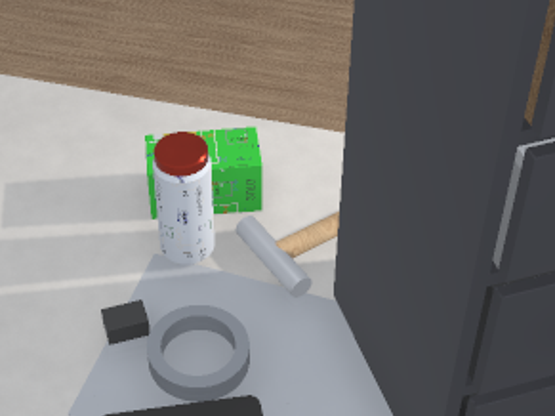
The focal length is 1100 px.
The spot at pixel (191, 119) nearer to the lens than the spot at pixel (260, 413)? nope
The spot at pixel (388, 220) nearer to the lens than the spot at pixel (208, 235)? yep
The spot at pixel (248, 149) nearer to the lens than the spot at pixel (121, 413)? nope
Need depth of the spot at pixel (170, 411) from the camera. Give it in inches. 42.5 inches
